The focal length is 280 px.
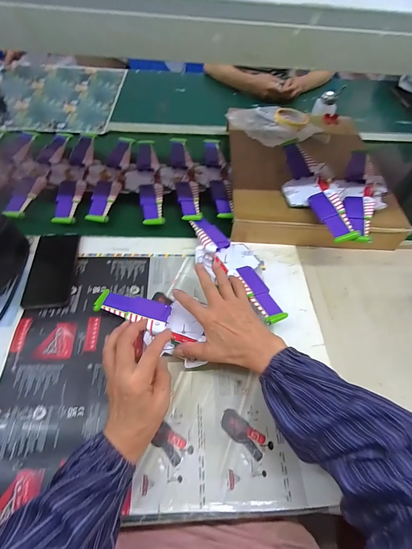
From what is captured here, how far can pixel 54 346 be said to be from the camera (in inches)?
16.65

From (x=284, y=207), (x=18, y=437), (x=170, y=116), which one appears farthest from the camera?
(x=170, y=116)

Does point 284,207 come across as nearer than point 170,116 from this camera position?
Yes

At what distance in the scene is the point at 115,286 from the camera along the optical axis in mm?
491

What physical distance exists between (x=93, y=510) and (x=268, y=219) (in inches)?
19.62

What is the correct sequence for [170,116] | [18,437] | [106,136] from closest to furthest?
[18,437] < [106,136] < [170,116]

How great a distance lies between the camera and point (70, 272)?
49.6cm

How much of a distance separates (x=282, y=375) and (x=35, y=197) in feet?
1.92

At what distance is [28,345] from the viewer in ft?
1.39

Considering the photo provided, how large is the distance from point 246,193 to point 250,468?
468 mm

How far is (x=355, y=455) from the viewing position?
0.27 metres

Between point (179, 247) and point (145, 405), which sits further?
point (179, 247)

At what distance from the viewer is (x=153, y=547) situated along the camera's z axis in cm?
34.9

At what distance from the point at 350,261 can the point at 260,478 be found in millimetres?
422

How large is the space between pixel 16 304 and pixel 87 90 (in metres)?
0.80

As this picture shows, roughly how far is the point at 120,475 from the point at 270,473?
0.19 m

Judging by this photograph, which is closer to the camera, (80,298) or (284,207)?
(80,298)

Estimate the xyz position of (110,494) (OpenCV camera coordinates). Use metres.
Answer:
(-0.100, 0.230, 0.290)

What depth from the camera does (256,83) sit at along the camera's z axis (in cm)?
91.8

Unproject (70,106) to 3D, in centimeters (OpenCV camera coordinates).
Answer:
(-41.0, -50.9, 83.8)

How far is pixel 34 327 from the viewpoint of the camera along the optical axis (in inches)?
17.28

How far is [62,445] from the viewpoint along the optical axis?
355mm

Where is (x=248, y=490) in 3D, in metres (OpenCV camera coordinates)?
(0.053, 0.269, 0.345)
